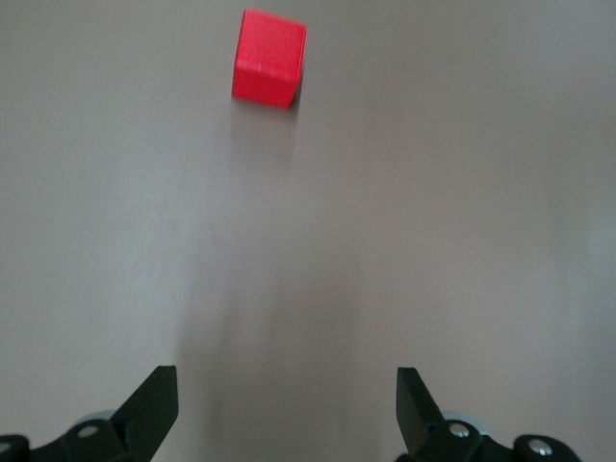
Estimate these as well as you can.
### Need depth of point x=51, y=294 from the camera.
26 centimeters.

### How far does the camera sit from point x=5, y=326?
The camera is 25 centimeters from point x=5, y=326.

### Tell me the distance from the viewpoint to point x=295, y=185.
32 centimeters or so.

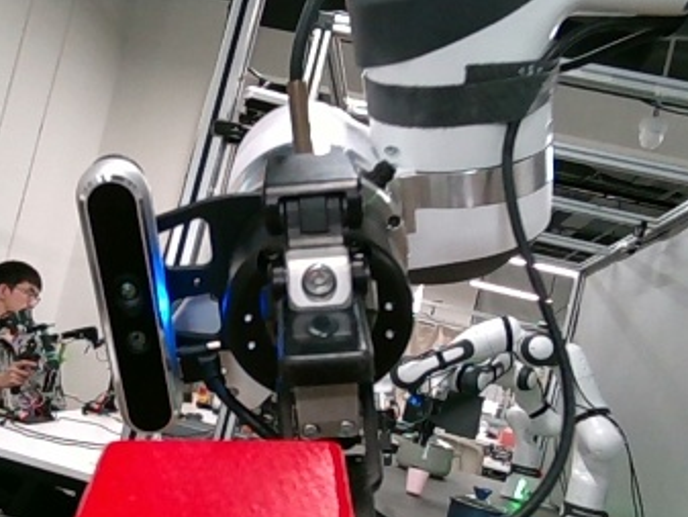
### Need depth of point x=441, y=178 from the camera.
40 centimeters.

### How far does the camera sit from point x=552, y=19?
The camera is 37 centimeters from point x=552, y=19.

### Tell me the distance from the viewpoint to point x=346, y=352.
26 centimeters or so.

